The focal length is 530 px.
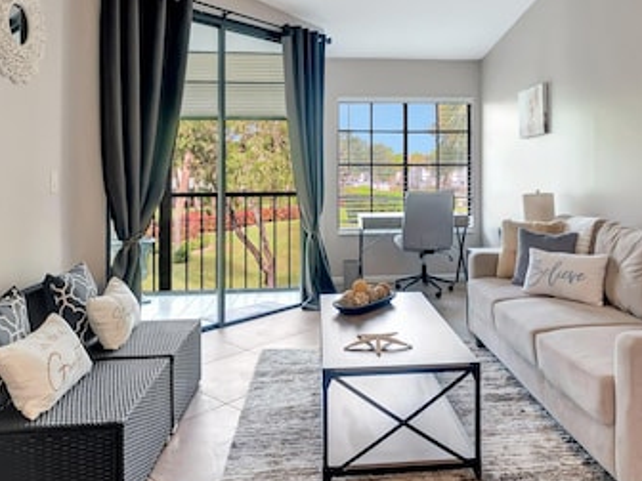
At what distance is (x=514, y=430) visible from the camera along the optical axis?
100 inches

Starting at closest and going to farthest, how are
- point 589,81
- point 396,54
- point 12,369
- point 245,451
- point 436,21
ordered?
point 12,369 → point 245,451 → point 589,81 → point 436,21 → point 396,54

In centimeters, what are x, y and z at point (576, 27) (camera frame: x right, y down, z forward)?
(192, -159, 362)

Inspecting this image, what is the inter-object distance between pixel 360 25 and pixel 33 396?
397cm

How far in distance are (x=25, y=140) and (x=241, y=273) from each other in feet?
7.51

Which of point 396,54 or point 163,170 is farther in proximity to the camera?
point 396,54

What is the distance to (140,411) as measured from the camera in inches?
86.7

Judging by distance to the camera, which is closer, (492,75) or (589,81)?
(589,81)

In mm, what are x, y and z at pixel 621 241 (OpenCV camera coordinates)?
(1759, 2, 2931)

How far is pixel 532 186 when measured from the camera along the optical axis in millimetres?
4581

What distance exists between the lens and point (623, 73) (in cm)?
308

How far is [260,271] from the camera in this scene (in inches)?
199

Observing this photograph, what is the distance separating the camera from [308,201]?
4826 millimetres

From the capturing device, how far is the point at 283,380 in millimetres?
3267

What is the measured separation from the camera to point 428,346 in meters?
2.33

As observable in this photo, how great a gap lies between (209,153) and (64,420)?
2599mm

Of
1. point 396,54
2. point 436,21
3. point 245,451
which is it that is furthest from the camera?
point 396,54

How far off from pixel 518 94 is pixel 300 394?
3390 millimetres

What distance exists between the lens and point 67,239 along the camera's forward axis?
11.2 ft

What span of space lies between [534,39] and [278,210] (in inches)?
109

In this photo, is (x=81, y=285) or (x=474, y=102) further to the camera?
(x=474, y=102)

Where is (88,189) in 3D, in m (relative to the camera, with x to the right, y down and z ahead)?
(-1.46, -0.35, 3.54)

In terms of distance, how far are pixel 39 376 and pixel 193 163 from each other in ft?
8.00
